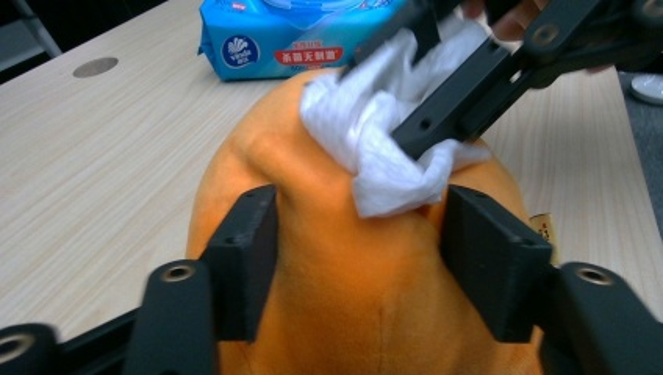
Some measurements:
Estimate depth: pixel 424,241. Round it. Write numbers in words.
Nine centimetres

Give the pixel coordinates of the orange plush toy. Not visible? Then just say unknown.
344,297

